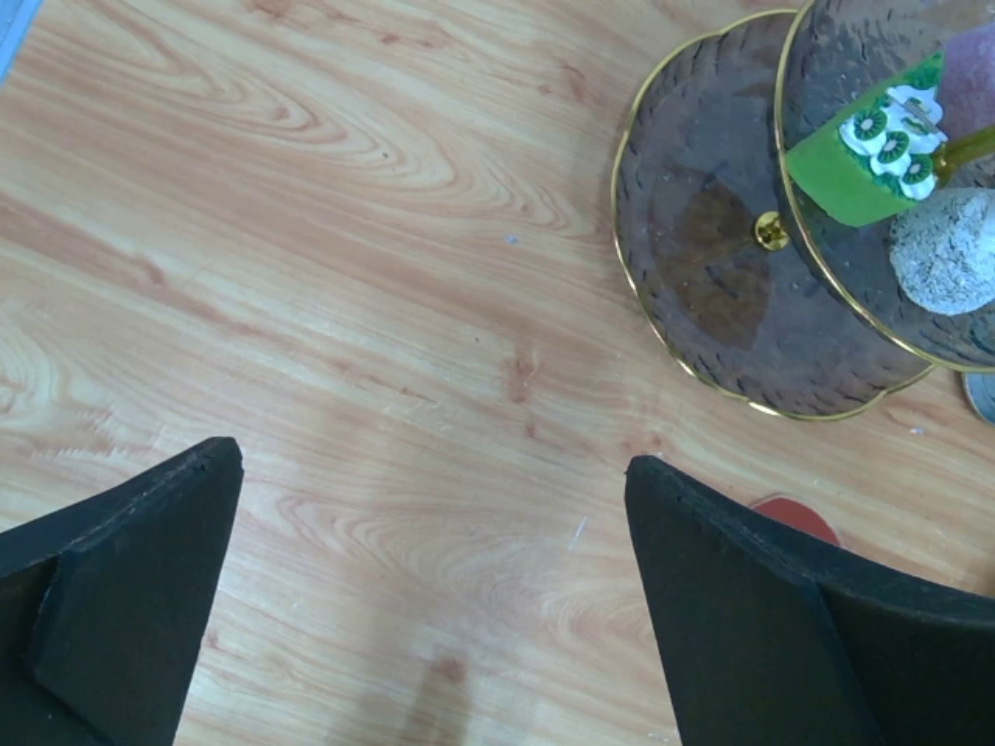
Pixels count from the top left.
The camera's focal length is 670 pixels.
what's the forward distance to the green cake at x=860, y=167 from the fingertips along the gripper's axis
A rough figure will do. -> 6 in
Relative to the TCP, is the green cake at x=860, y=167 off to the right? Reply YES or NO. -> YES
